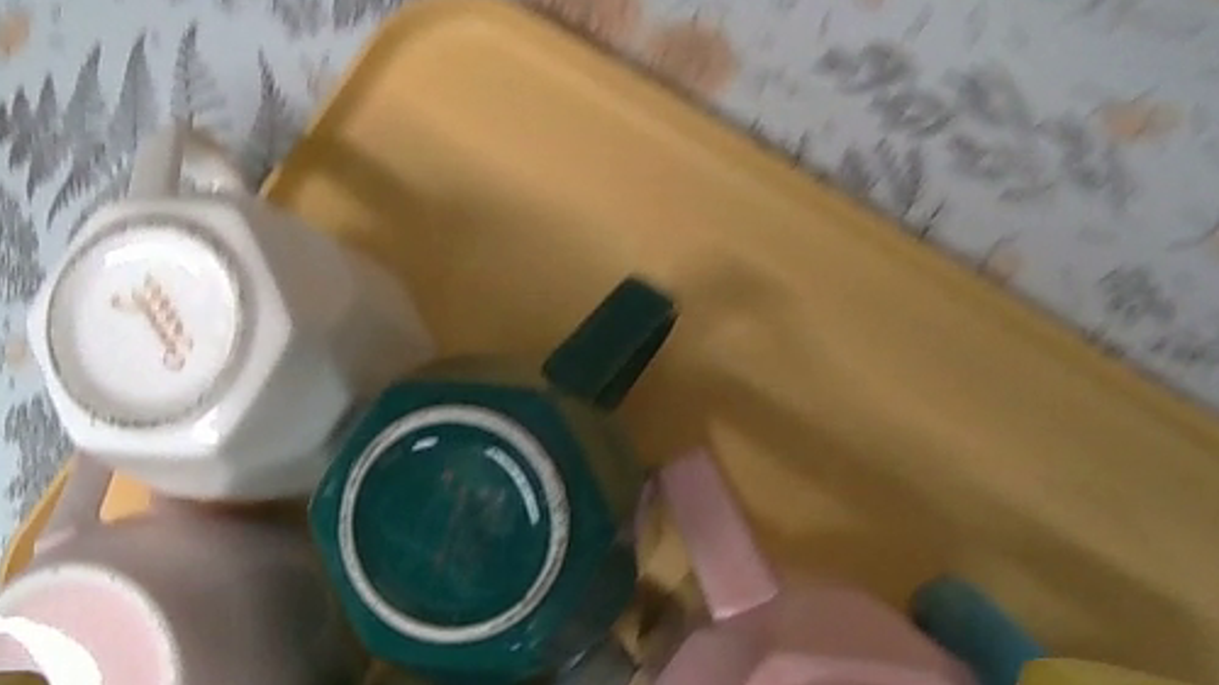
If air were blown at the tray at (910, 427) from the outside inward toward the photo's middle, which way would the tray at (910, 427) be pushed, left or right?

left

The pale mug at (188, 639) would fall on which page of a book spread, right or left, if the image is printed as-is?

left

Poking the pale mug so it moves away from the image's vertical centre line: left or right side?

right

